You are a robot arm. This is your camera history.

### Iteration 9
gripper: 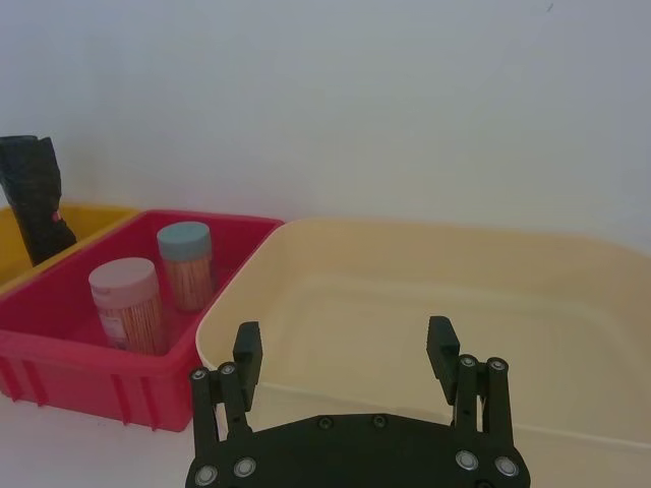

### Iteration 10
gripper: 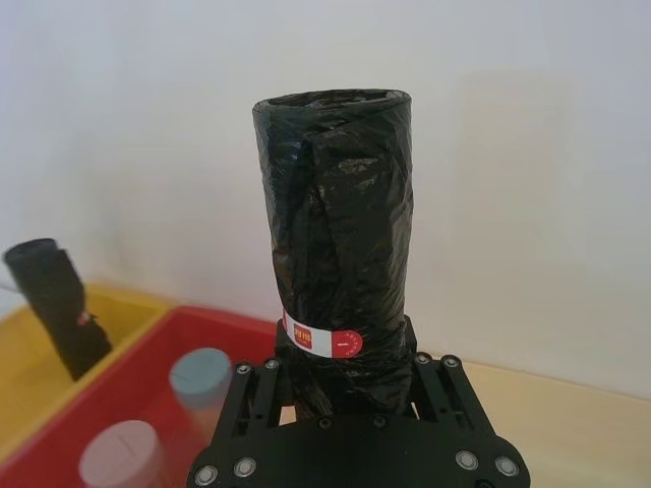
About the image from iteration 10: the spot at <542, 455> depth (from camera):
26 cm

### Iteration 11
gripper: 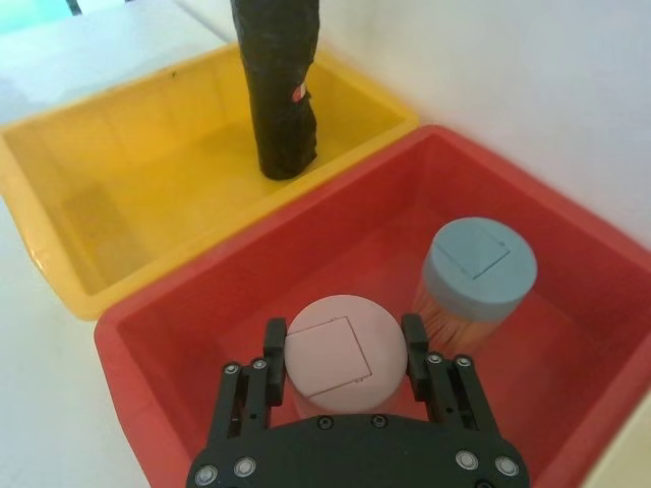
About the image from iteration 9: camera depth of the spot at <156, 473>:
24 cm
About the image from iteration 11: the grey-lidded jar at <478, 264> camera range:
17 cm
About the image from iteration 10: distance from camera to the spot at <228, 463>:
10 cm
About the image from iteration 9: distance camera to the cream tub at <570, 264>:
34 cm
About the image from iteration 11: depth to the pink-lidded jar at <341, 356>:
15 cm
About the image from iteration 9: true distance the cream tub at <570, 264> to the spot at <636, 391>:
11 cm
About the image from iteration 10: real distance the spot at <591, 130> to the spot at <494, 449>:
16 cm
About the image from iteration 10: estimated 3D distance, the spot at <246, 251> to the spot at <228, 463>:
26 cm
